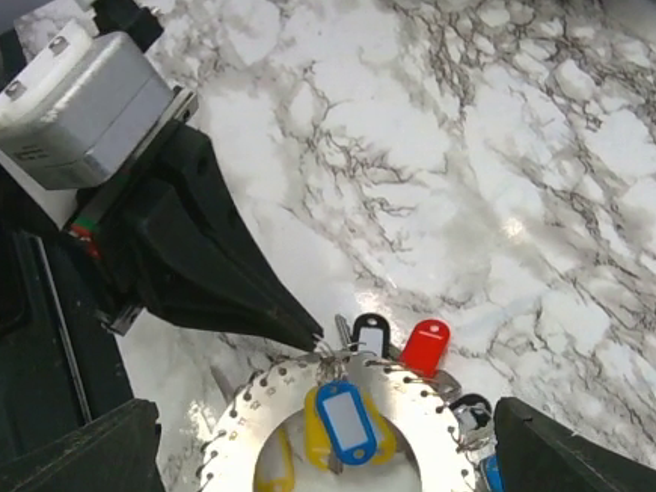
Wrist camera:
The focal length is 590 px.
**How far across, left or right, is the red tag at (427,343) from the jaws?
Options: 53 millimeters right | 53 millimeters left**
53 millimeters right

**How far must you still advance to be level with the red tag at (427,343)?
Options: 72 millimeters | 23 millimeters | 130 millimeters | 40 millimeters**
130 millimeters

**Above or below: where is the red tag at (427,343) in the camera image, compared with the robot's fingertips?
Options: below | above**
above

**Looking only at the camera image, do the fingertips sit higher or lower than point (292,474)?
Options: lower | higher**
higher

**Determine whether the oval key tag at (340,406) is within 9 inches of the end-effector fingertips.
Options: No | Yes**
Yes

